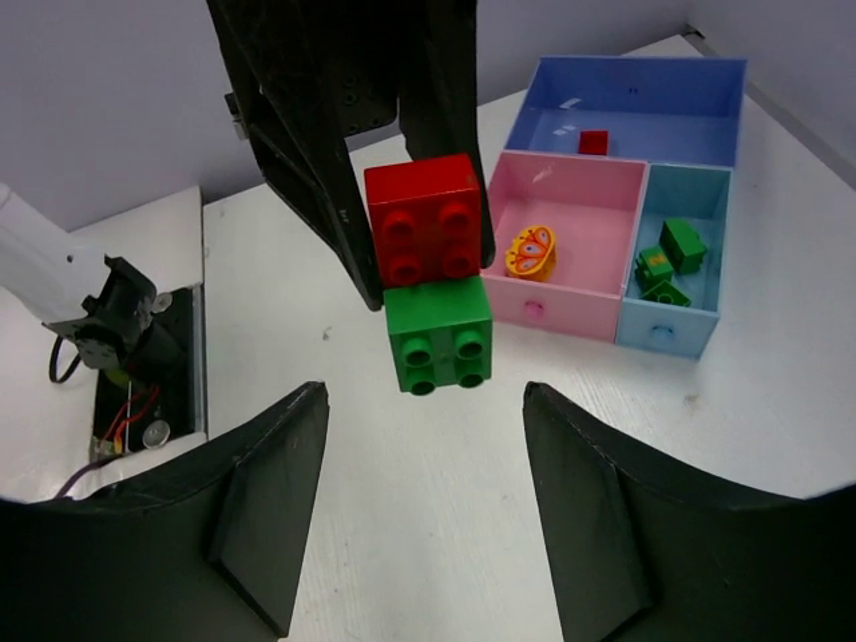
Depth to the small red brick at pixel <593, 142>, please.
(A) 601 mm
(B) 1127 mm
A

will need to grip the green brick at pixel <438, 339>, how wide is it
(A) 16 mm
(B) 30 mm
B

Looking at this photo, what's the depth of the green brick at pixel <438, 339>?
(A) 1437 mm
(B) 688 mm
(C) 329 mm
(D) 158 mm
D

